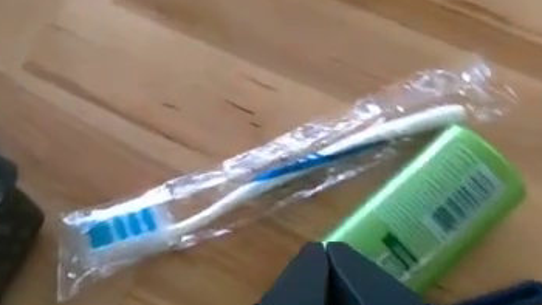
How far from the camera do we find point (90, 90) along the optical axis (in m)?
0.226

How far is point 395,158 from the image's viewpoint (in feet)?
0.666

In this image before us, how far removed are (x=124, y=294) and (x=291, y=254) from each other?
0.069m

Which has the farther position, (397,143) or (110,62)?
(110,62)

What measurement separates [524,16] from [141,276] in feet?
0.641

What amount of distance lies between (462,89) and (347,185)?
0.207 feet

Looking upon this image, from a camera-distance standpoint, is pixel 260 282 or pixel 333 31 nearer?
pixel 260 282

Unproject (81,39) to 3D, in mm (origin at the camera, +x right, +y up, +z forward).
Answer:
(-87, 52, 234)

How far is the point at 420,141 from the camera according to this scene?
20.4cm

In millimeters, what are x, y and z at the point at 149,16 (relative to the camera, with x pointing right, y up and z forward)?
(-55, 62, 234)

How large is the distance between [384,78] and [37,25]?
0.529 ft

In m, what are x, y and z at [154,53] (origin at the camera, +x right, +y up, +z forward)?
(-0.052, 0.044, 0.228)

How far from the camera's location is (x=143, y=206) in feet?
0.651

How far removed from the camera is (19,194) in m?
0.184

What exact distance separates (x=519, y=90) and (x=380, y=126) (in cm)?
6.1

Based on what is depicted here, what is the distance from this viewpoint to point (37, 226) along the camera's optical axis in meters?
0.206

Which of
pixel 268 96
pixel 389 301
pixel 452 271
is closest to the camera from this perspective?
pixel 389 301

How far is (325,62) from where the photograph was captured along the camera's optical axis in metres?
0.219

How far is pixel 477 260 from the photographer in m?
0.190

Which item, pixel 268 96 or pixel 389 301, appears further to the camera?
pixel 268 96

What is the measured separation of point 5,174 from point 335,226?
0.119 m

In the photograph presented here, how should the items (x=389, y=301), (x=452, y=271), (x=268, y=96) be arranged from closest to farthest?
(x=389, y=301), (x=452, y=271), (x=268, y=96)

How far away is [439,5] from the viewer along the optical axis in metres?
0.221
